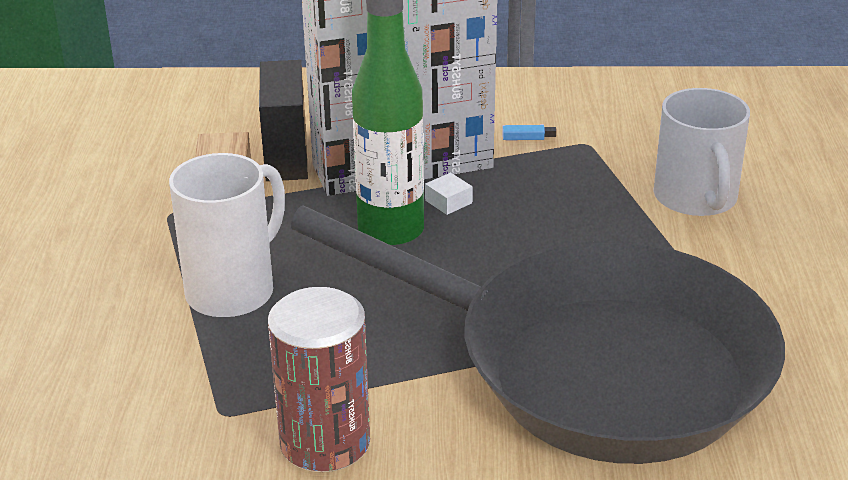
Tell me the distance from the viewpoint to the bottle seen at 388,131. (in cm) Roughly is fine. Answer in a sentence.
The bottle seen at 388,131 lies at roughly 113 centimetres from the camera.

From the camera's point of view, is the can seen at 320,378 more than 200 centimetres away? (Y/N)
N

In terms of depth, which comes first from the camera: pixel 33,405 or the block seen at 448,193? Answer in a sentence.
Pixel 33,405 and the block seen at 448,193 differ in depth, and the closer of them is pixel 33,405.

